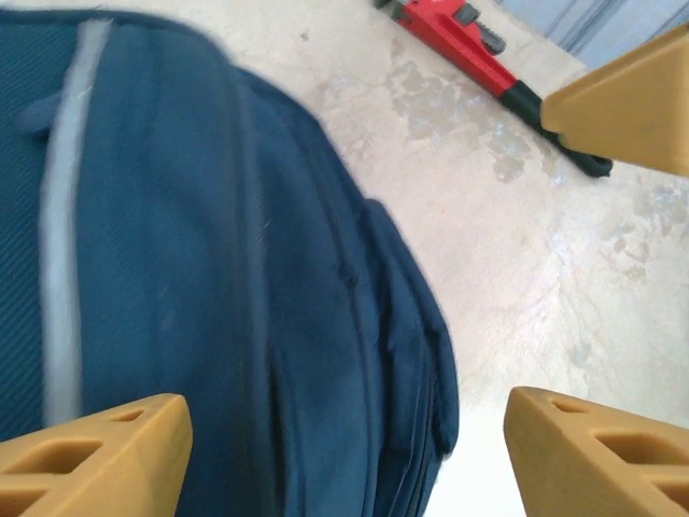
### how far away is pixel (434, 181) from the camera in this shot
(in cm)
34.0 cm.

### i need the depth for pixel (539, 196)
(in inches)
14.3 in.

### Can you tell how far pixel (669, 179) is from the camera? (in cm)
41.6 cm.

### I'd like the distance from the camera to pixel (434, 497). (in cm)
24.5 cm.

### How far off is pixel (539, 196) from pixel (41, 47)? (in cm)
35.5 cm.

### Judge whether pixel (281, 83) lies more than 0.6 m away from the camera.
No.

